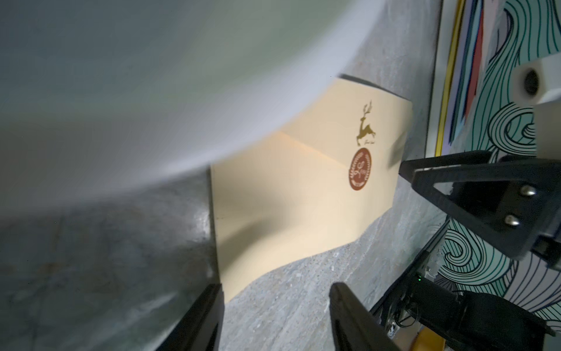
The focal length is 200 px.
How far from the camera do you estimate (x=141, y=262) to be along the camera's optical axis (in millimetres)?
77

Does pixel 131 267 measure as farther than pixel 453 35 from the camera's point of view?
No

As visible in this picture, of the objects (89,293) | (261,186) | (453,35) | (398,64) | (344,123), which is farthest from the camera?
(453,35)

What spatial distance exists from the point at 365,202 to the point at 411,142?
105 millimetres

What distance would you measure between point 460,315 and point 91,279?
0.450 m

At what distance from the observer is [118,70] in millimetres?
61

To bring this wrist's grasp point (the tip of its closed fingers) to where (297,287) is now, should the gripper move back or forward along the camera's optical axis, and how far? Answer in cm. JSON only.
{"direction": "forward", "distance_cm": 5.4}

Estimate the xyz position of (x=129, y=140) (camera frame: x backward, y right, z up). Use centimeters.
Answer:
(-6.6, -5.0, 1.2)

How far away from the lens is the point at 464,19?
228mm

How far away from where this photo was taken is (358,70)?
0.135m

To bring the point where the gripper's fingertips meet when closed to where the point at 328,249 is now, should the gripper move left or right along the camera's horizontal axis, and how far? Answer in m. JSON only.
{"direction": "right", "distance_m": 0.043}

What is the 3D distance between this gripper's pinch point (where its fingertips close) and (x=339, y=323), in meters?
0.030

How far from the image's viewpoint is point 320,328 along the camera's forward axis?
0.622 feet

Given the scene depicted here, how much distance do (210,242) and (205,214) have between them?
1.4 centimetres

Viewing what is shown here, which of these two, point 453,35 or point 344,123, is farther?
point 453,35

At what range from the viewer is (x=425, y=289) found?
13.29 inches

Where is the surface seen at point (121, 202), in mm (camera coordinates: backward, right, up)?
(-69, -55, -8)

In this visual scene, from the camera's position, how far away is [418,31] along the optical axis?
0.580 feet

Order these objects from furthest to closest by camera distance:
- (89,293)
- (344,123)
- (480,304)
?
(480,304)
(344,123)
(89,293)

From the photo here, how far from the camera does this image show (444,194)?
16.4 cm

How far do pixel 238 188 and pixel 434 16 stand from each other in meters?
0.246

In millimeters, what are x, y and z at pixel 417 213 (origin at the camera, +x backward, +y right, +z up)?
(-315, 226, -53)

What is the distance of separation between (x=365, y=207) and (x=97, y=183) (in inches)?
7.56

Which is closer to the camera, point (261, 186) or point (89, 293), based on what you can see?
point (89, 293)

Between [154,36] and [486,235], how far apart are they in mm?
233

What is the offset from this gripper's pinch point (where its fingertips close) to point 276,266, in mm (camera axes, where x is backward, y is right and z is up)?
(-33, 0, -3)

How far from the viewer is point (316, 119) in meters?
0.119
